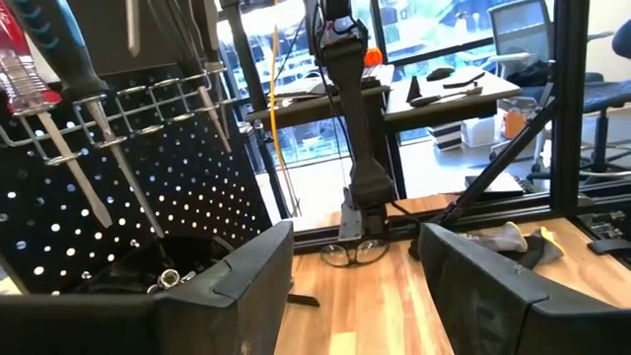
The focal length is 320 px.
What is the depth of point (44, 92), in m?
0.235
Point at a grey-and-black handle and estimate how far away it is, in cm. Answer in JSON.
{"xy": [44, 16], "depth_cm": 22.1}
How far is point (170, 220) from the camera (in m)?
0.372
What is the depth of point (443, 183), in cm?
243.6
